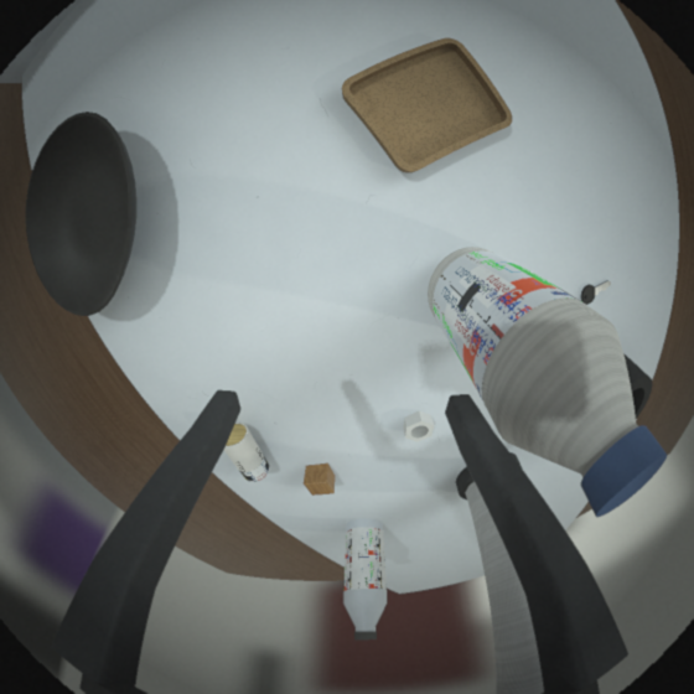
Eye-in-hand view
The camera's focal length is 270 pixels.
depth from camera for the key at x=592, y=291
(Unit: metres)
Somewhere near 0.171 m.
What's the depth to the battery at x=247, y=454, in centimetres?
Roughly 24.0 cm from the viewpoint.
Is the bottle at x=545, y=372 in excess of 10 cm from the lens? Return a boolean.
false
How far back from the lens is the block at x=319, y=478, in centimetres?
The block at x=319, y=478 sits about 26.7 cm away.
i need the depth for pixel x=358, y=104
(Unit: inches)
Around 4.5 in.
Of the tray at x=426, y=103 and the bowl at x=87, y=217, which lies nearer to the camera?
That would be the tray.
